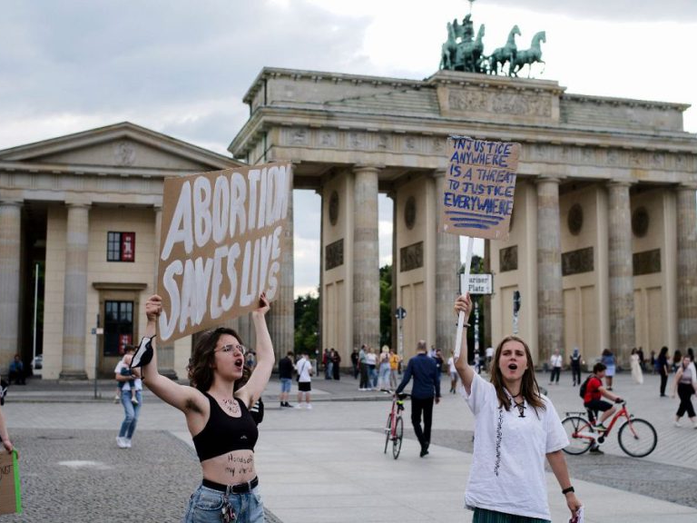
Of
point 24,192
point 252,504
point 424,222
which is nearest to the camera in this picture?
point 252,504

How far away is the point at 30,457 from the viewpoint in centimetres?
1589

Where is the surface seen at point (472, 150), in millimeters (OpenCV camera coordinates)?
(1084, -972, 8233)

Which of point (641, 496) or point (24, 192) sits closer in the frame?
point (641, 496)

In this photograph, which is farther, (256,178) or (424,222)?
(424,222)

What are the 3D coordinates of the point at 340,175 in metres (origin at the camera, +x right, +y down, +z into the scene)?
(-0.47, -5.23, 57.48)

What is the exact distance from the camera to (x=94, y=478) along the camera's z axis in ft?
43.8

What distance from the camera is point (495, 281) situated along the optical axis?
62817 mm

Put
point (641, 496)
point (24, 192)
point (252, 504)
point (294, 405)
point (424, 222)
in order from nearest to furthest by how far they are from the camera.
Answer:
point (252, 504) → point (641, 496) → point (294, 405) → point (24, 192) → point (424, 222)

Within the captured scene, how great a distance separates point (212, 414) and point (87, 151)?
41.1m

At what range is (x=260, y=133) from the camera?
5500 centimetres

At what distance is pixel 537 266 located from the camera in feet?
195

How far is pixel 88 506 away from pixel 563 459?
6.90 m

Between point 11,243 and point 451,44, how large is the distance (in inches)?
1196

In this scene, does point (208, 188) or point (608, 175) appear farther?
point (608, 175)

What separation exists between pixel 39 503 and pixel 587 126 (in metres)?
53.4

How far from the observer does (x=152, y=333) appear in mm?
5084

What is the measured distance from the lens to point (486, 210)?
26.2ft

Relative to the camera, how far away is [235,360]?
5116 mm

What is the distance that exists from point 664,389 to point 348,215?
25.8m

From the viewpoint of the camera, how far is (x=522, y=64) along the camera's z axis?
6057 cm

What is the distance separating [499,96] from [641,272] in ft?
55.6

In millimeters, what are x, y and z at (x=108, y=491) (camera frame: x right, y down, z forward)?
(-3080, 2953, 12162)
